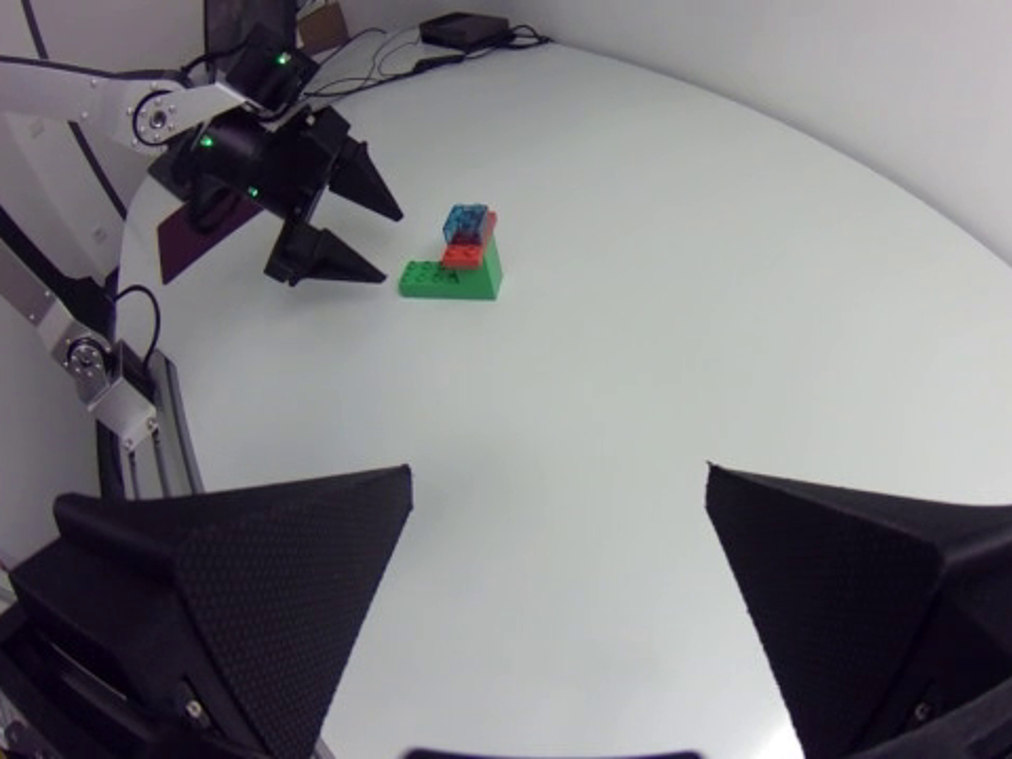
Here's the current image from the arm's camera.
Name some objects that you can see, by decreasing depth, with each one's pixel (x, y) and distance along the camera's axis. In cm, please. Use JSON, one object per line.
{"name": "cardboard box", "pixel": [325, 28], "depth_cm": 158.8}
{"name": "green toy brick", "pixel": [420, 279], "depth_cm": 43.2}
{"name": "blue toy brick", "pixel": [464, 224], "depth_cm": 38.3}

